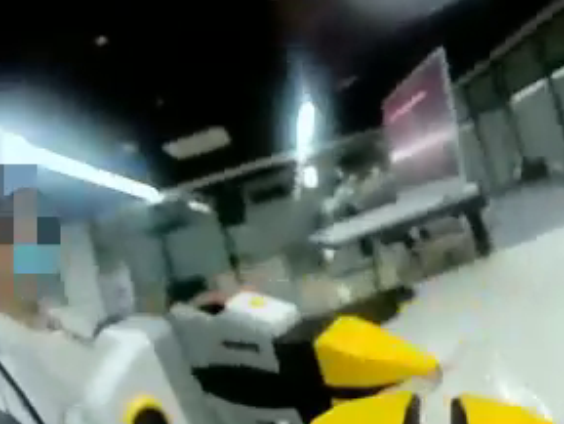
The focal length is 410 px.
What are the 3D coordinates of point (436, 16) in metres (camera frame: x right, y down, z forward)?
(0.239, -0.333, 0.608)

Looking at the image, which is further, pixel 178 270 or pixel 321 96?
pixel 178 270

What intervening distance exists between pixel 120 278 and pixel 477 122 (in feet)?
15.967

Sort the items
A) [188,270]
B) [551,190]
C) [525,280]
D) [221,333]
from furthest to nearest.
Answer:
[188,270] > [551,190] > [525,280] > [221,333]

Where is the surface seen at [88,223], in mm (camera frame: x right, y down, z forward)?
(-2586, 153, 5029)

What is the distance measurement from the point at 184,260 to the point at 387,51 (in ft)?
14.544

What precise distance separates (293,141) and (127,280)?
8.823 ft

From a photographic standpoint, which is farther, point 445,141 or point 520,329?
point 445,141

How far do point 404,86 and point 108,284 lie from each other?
5012 mm

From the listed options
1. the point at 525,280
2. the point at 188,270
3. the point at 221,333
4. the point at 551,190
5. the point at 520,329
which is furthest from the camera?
the point at 188,270

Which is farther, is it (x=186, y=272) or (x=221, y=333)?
(x=186, y=272)

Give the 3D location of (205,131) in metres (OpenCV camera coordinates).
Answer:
(-0.894, -0.874, 4.600)

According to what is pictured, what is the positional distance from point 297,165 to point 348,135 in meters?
0.688

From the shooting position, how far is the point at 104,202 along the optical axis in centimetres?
501.1

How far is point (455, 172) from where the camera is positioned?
0.634 meters

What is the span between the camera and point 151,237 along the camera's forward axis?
4.956m

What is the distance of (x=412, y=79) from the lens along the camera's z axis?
29.70 inches

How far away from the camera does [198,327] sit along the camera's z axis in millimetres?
159

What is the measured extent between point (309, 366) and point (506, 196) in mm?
2668

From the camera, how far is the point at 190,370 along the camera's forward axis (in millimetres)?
165

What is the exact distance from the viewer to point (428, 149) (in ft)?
2.393

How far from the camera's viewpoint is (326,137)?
189.58 inches

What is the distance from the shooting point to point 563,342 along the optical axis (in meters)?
0.255
